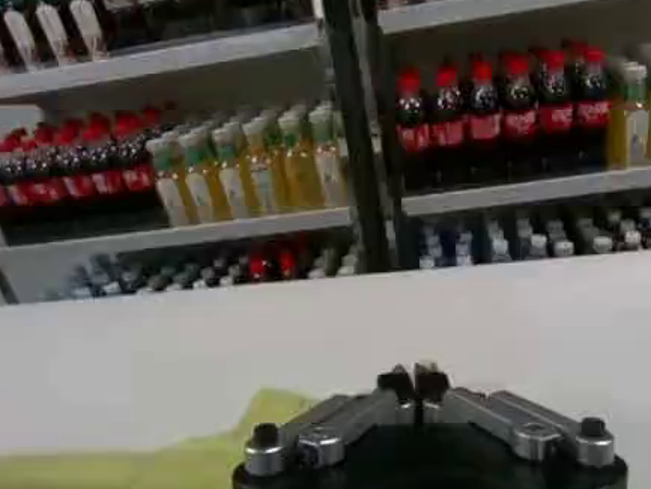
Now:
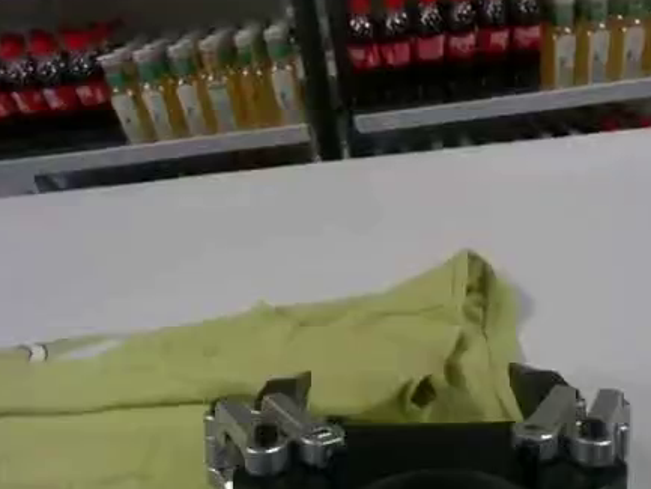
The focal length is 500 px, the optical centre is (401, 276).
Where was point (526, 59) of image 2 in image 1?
[592, 136]
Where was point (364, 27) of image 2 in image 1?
[414, 107]
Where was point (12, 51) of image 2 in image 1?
[67, 138]
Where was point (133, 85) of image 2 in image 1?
[178, 168]
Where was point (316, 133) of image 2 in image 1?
[360, 215]
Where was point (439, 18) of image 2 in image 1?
[495, 96]
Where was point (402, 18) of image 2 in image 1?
[454, 97]
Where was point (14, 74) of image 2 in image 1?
[66, 160]
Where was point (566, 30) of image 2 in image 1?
[637, 105]
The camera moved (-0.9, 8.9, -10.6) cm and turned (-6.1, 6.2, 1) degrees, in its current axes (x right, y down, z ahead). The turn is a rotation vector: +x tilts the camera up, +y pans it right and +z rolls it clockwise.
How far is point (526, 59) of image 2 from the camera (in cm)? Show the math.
In image 1: (592, 136)
Lens distortion: small
Corrected for the turn = (592, 136) rotated by (6.1, -6.2, -1) degrees = (535, 80)
Shift in y = 80 - 59 = 21 px
Pixels from centre = 80 - 276 = -196 px
Depth = (focal length × move down - pixels from centre × move ahead) / shift = (500 × 8.9 - (-196) × (-10.6)) / 21 = (4450 - 2077.6) / 21 = 2372.4 / 21 = 113.0 cm
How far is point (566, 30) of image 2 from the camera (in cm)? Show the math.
In image 1: (637, 105)
Lens distortion: small
Corrected for the turn = (637, 105) rotated by (6.1, -6.2, -1) degrees = (579, 49)
Shift in y = 49 - 30 = 19 px
Pixels from centre = 49 - 276 = -227 px
Depth = (focal length × move down - pixels from centre × move ahead) / shift = (500 × 8.9 - (-227) × (-10.6)) / 19 = (4450 - 2406.2) / 19 = 2043.8 / 19 = 107.6 cm
